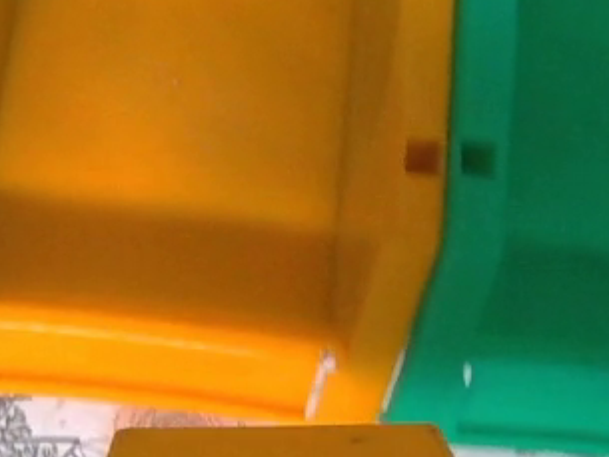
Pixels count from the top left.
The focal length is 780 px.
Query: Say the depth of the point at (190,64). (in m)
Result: 0.221
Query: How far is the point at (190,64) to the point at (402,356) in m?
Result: 0.107
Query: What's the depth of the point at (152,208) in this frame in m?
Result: 0.215
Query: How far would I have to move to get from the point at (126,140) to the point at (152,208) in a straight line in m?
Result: 0.021
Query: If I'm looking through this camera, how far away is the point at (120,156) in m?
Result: 0.216
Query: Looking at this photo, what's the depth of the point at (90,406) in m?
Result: 0.211
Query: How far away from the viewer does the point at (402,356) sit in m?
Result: 0.164
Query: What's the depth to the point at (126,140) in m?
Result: 0.217
